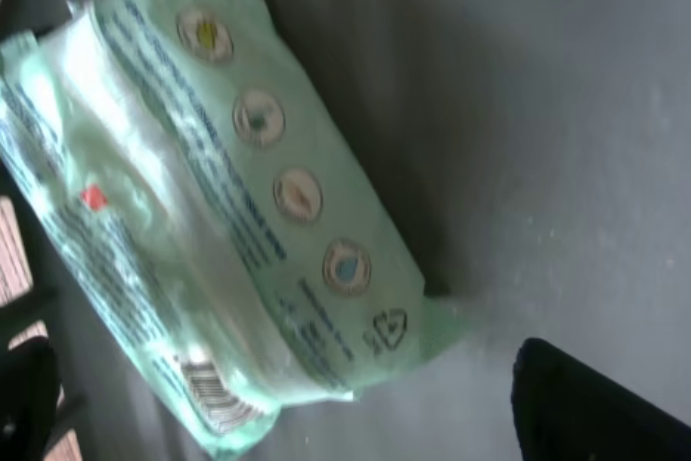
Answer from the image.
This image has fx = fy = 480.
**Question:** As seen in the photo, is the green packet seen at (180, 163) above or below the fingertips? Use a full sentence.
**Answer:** The green packet seen at (180, 163) appears above the fingertips in the photo.

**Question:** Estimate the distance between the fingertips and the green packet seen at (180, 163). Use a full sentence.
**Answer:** The straight-line distance between the gripper tips and the green packet seen at (180, 163) is 46 millimetres.

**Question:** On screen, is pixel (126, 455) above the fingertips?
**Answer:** No.

